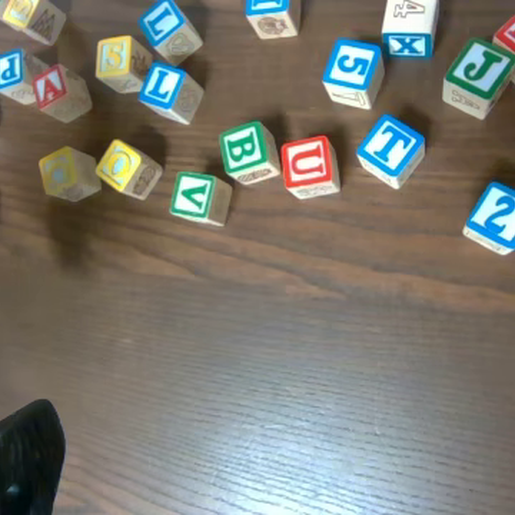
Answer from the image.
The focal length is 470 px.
Question: Along the line the hand is pointing, how far ahead of the fingertips does the yellow block @ <119, 163> lie?
(a) 0.257 metres
(b) 0.164 metres
Answer: (a)

Question: The yellow block @ <119, 163> sits on which side of the fingers, left or right?
(a) right
(b) left
Answer: (b)

